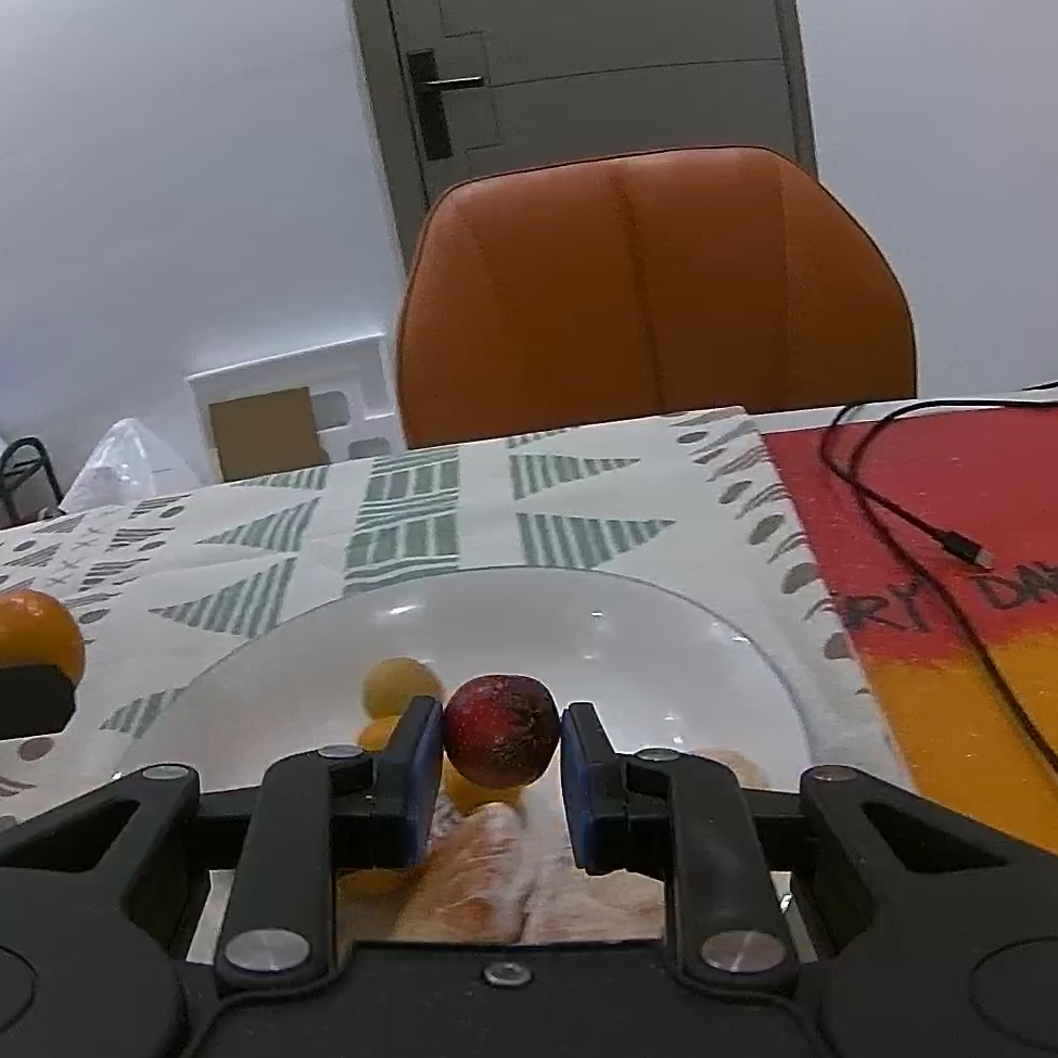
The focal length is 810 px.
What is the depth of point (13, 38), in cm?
136.1
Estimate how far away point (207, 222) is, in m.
1.602
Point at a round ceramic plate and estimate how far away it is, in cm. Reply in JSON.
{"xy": [667, 676], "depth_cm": 25.4}
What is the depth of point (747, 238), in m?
0.720
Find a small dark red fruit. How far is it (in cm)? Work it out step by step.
Pixel: (498, 719)
Endpoints: (500, 675), (500, 789)
Size in the image = 789 - 675 = 114 px
Real size ~ 2.0 cm
Distance = focal length * real size / size in the image = 810 * 2.0 / 114 = 14.2 cm
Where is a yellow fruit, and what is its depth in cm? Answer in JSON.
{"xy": [16, 627], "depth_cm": 19.5}
